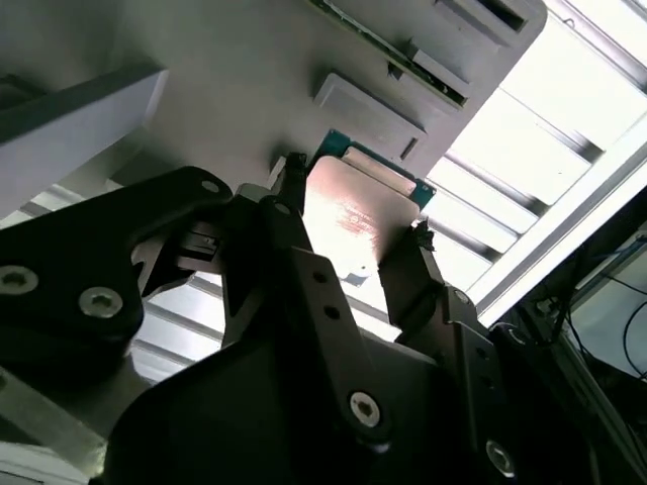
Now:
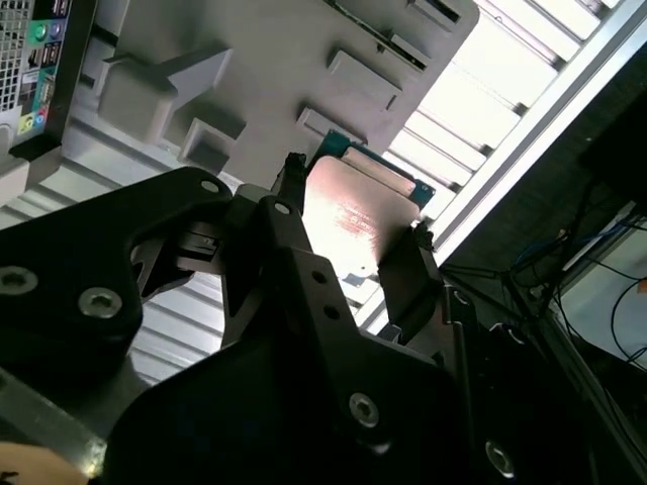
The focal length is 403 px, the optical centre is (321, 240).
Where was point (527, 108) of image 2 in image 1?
[601, 151]
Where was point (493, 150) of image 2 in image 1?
[548, 206]
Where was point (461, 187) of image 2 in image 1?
[500, 253]
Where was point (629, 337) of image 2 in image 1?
[642, 354]
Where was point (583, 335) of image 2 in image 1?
[593, 353]
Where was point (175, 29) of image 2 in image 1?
[80, 41]
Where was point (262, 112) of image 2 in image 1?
[220, 160]
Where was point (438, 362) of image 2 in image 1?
on the gripper
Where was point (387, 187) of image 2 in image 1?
moved
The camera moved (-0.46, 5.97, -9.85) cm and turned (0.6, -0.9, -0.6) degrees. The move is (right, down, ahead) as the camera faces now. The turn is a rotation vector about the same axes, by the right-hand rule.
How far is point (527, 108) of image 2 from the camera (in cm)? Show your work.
In image 1: (601, 151)
Lens distortion: small
Corrected for the turn = (601, 151) rotated by (-0.6, 0.9, 0.6) degrees = (611, 157)
Shift in x = 611 - 527 = 84 px
Pixels from centre = 611 - 321 = 290 px
Depth = (focal length · move right - pixels from centre · move ahead) / shift = (403 · (-0.46) - 290 · (-9.85)) / 84 = (-185.38 - (-2856.5)) / 84 = 2671.12 / 84 = 31.8 cm
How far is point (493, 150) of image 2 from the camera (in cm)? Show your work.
In image 1: (548, 206)
Lens distortion: small
Corrected for the turn = (548, 206) rotated by (-0.6, 0.9, 0.6) degrees = (557, 212)
Shift in x = 557 - 493 = 64 px
Pixels from centre = 557 - 321 = 236 px
Depth = (focal length · move right - pixels from centre · move ahead) / shift = (403 · (-0.46) - 236 · (-9.85)) / 64 = (-185.38 - (-2324.6)) / 64 = 2139.22 / 64 = 33.4 cm
